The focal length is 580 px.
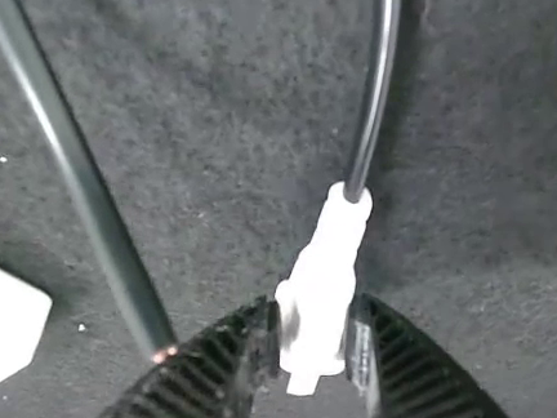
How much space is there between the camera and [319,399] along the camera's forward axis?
16.7 cm

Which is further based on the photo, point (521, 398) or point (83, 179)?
point (521, 398)

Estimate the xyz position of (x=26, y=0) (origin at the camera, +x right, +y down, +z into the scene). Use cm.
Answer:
(-4.0, -3.3, 9.7)

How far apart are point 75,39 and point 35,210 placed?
44 millimetres

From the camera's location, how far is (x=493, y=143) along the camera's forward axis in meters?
0.104

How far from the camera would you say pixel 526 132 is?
4.00 inches

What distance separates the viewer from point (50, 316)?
155 millimetres

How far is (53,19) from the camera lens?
99 mm

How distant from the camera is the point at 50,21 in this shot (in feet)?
0.325

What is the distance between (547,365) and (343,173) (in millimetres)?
81

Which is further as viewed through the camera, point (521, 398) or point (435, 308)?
point (521, 398)

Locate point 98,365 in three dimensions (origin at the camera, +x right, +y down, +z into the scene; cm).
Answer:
(-5.1, 4.5, 16.9)

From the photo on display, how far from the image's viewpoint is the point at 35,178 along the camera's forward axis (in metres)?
0.123

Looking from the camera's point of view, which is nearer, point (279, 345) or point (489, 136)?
point (489, 136)

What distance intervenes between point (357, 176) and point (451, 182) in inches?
0.75

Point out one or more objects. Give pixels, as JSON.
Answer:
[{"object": "white two-prong plug", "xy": [317, 293]}]

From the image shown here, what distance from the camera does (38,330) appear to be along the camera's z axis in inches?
5.76

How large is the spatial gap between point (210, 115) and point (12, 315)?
0.242 feet
